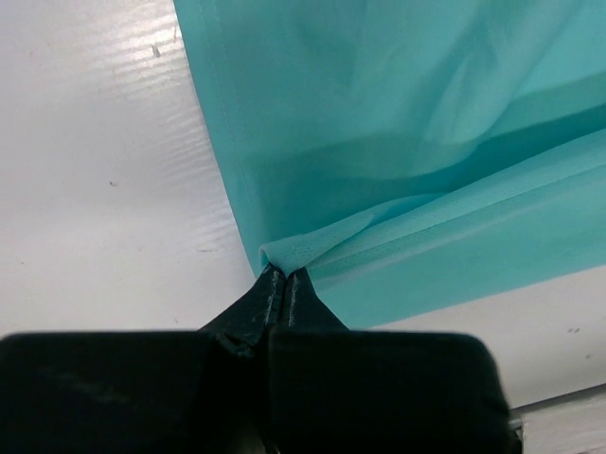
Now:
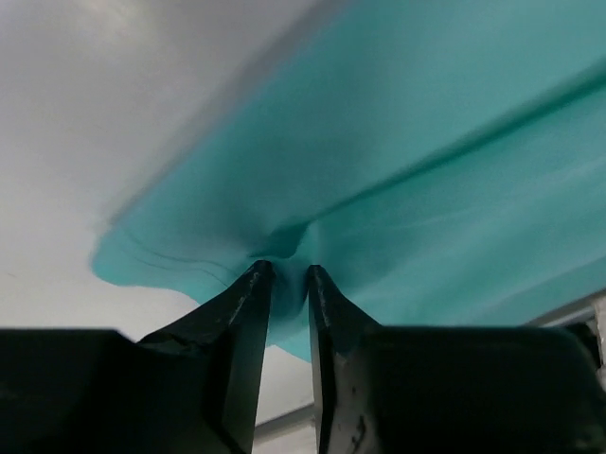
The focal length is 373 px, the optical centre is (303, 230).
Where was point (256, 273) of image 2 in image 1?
on the gripper
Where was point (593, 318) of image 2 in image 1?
[519, 428]
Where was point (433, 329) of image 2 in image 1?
on the gripper
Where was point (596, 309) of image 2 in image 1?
[522, 421]
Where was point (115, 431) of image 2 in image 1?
on the gripper
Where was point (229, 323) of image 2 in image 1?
on the gripper
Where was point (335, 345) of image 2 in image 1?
on the gripper
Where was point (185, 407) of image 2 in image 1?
on the gripper
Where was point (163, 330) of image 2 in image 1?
on the gripper
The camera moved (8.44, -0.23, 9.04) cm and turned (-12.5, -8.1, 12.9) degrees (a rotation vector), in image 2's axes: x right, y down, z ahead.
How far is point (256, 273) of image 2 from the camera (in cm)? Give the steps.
In image 1: it moves with the camera, so can't triangulate
Depth by eye ≈ 13.0 cm
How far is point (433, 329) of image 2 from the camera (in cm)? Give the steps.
In image 1: it moves with the camera, so can't triangulate
Depth by eye ≈ 3.5 cm
